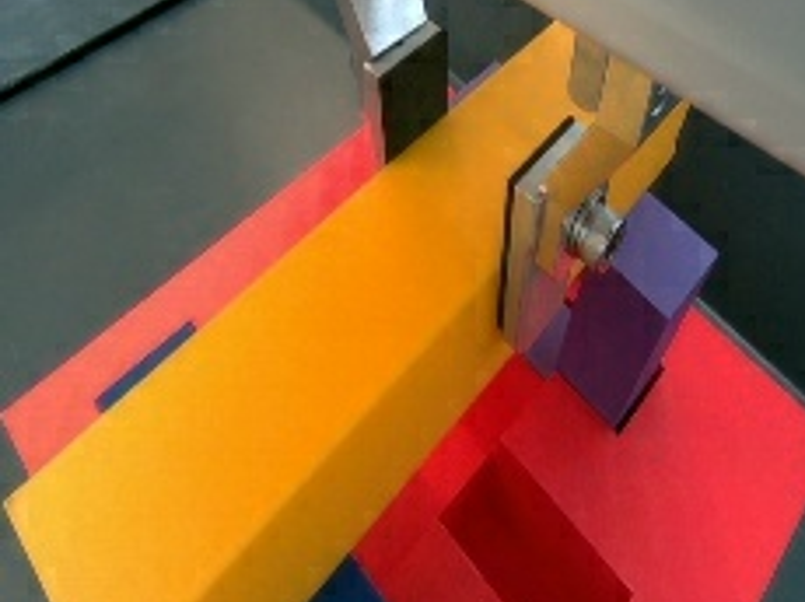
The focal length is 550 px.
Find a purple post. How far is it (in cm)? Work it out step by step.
Pixel: (624, 323)
Edges: (582, 285), (672, 331)
Span in the image = √((672 − 582)² + (331 − 285)²) = 101 px
Physical span ≈ 3.2 cm
Depth = focal length × physical span / span in the image = 550 × 3.2 / 101 = 17.4 cm
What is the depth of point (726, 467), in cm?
20.8
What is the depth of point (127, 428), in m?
0.102
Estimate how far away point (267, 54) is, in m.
0.377
